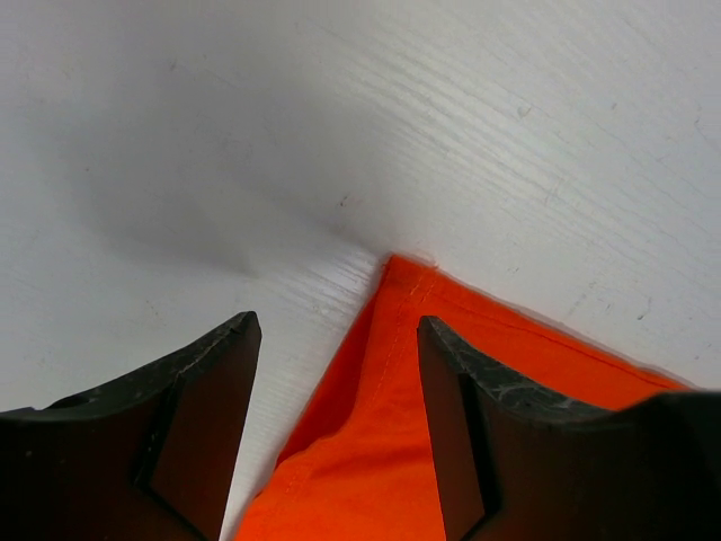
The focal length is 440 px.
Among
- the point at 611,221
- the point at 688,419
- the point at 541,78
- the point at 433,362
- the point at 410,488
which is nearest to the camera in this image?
the point at 688,419

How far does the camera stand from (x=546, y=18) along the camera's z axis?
13.8 cm

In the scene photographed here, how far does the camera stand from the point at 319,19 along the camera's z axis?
13.4 centimetres

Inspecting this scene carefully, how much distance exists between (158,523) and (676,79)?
0.647ft

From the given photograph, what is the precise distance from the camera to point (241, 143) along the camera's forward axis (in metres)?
0.15

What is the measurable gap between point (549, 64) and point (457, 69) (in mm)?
31

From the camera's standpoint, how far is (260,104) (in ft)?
0.47

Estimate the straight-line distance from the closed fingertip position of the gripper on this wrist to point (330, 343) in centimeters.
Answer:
4.0

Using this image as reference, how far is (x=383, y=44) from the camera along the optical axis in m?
0.14

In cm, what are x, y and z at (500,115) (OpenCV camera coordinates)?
(5.1, -5.5, 15.1)

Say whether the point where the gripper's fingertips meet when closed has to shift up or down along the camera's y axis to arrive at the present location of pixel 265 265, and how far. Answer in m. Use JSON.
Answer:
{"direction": "up", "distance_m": 0.020}

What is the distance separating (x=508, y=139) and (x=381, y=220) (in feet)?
0.17

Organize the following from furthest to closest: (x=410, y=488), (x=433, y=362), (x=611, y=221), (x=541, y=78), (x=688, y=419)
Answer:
1. (x=410, y=488)
2. (x=611, y=221)
3. (x=541, y=78)
4. (x=433, y=362)
5. (x=688, y=419)

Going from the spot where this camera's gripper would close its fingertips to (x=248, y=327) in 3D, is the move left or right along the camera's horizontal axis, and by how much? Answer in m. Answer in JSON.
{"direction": "left", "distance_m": 0.027}

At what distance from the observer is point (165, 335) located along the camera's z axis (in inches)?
7.07

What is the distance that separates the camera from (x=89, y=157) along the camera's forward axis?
0.15m

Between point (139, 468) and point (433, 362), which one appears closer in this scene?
point (139, 468)

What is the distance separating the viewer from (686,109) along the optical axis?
0.15m

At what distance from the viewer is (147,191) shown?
153mm

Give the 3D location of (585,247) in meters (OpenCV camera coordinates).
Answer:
(0.094, -0.011, 0.176)

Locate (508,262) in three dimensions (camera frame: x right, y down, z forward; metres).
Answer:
(0.063, -0.005, 0.177)

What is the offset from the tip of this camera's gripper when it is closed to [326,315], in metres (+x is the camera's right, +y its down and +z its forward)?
(-0.005, 0.000, 0.032)

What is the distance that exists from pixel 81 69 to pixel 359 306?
0.407 ft

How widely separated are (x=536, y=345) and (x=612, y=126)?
3.65 inches

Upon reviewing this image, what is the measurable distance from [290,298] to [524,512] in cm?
12.6

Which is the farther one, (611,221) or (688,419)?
(611,221)

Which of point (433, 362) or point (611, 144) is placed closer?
point (433, 362)
